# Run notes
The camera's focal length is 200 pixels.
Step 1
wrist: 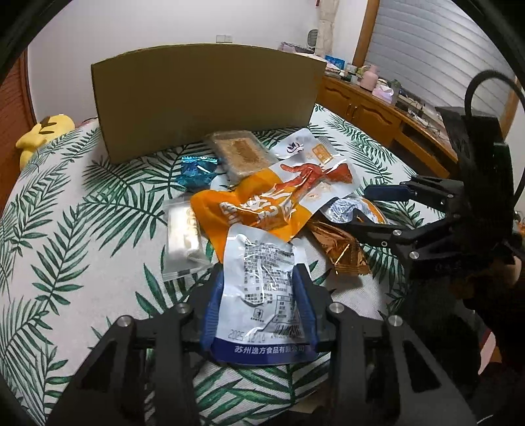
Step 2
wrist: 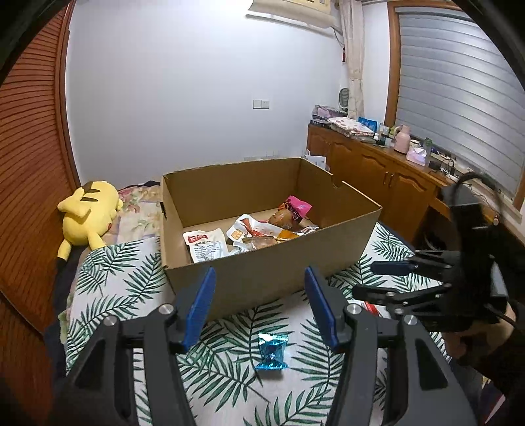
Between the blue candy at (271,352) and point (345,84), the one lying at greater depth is point (345,84).
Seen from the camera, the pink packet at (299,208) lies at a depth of 0.407 meters.
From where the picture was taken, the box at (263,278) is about 0.226 meters away.
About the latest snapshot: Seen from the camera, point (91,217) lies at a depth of 0.620 meters.
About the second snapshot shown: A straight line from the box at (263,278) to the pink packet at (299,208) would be 0.217 meters long.
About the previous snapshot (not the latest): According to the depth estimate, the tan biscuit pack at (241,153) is 0.194 meters from the camera.
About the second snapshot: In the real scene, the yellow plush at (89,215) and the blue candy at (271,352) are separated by 0.857 meters, point to point.
